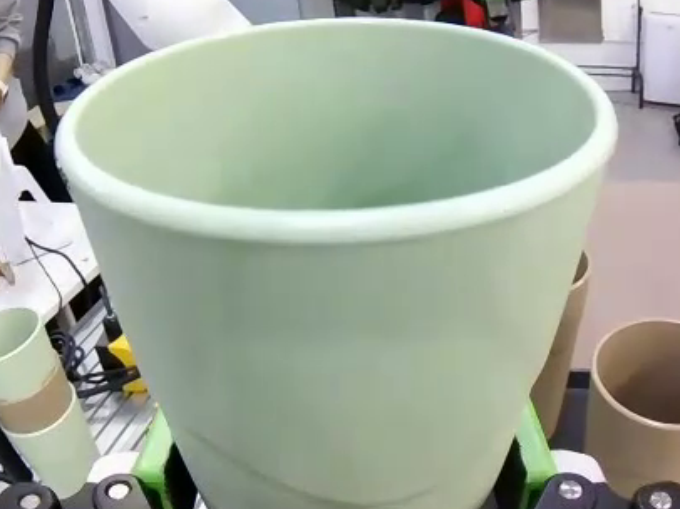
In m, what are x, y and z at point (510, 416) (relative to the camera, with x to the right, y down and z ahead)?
(0.026, 0.025, 0.089)

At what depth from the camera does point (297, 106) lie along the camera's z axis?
0.120 m

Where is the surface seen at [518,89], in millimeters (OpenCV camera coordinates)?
(32, -29, 101)

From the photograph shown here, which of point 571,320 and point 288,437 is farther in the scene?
point 571,320

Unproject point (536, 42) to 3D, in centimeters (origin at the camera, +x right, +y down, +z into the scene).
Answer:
(129.7, -138.1, 366.5)

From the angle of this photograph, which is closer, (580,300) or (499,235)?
(499,235)

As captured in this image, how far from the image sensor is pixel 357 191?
0.131 meters

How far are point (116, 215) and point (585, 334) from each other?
0.562 m

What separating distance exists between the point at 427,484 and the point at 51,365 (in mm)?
509

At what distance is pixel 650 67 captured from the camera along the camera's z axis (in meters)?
3.316

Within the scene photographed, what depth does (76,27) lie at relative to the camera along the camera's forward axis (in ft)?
10.438

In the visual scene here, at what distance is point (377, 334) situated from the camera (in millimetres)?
65

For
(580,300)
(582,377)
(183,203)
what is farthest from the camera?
(582,377)

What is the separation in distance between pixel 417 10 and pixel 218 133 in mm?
3989

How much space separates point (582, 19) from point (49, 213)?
349.5cm

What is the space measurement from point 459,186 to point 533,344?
4.9 centimetres

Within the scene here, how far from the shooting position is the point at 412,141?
122 mm

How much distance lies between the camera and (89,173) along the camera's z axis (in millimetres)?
65

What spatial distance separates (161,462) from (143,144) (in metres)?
0.062

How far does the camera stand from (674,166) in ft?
8.888

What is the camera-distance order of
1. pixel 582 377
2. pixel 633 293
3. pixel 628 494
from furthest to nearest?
pixel 633 293 > pixel 582 377 > pixel 628 494

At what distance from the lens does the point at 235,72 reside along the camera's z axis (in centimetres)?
11.2

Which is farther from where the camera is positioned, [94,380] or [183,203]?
[94,380]
